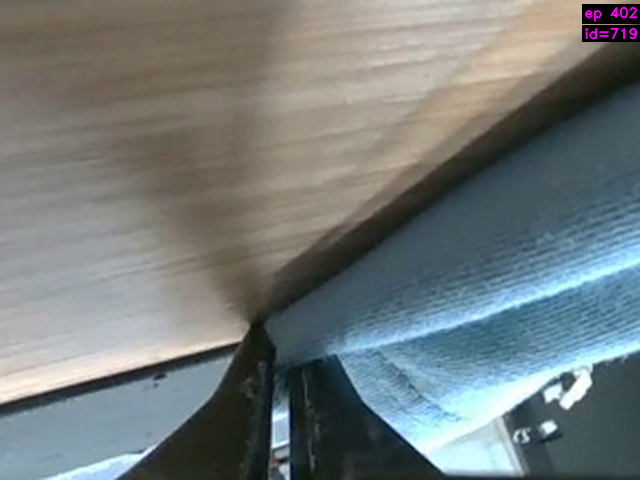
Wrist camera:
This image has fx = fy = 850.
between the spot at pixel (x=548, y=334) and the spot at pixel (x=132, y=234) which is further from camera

The spot at pixel (x=548, y=334).

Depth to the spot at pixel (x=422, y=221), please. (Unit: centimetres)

9.9 cm.

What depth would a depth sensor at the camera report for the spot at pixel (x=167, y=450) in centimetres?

8.8 cm.

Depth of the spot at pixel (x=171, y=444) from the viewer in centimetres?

9.0 cm.

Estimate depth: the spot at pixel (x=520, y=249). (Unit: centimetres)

8.6 cm.

